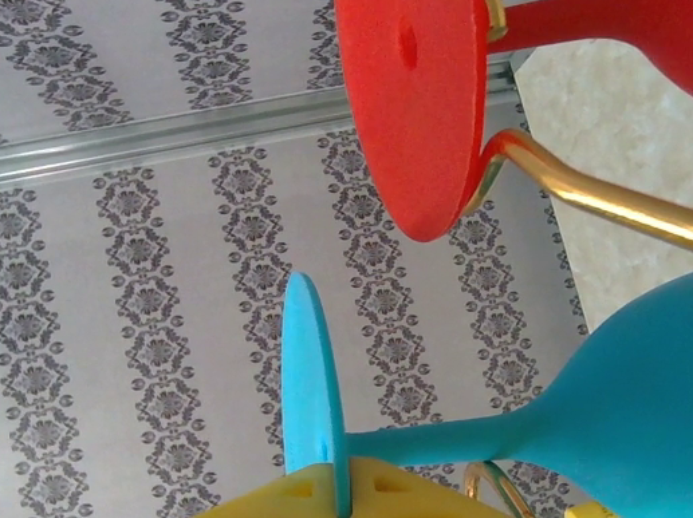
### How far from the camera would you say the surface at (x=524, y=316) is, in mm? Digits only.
658

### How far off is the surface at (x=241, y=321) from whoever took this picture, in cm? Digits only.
60.9

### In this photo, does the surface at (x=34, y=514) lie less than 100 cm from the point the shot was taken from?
Yes.

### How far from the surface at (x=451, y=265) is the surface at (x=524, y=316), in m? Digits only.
0.112

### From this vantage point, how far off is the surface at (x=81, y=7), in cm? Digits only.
41.6

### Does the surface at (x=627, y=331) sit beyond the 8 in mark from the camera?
No.

